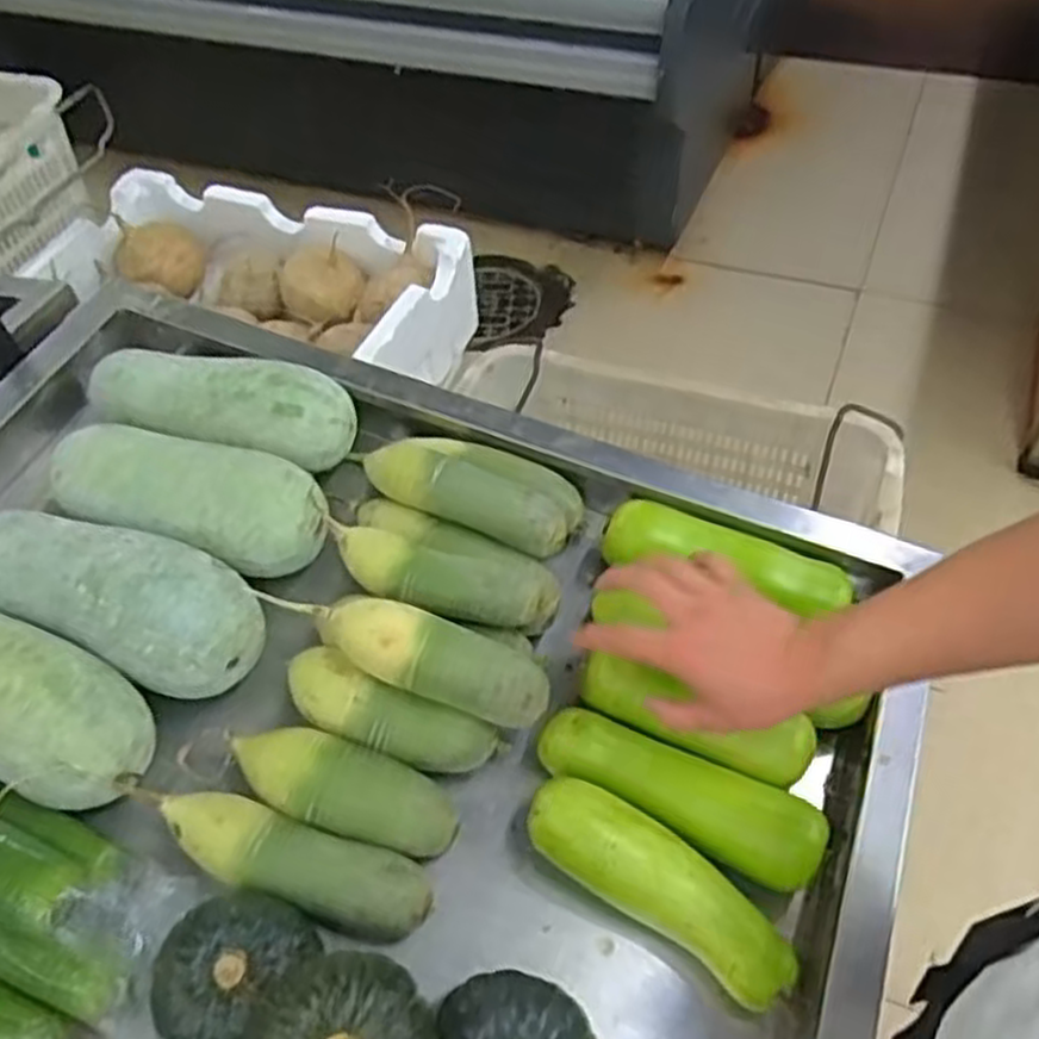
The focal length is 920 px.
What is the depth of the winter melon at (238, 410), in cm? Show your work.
Endpoints: (95, 364), (357, 432)
Physical size ≈ 24.7 cm
Size in the image = √((357 − 95)² + (432 − 364)²) = 271 px
Distance = focal length × physical size ÷ size in the image = 920 × 24.7 ÷ 271 = 83.9 cm
